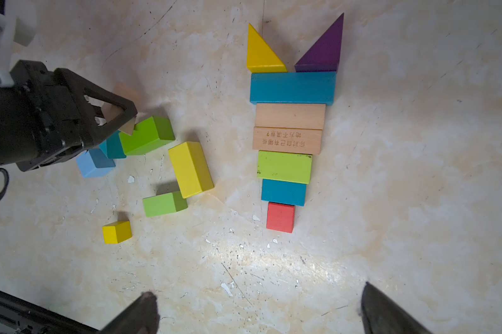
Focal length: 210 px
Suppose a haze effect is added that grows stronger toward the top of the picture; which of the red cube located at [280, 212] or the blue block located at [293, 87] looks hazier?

The blue block.

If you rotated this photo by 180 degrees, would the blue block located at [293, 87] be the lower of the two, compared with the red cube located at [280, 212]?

Yes.

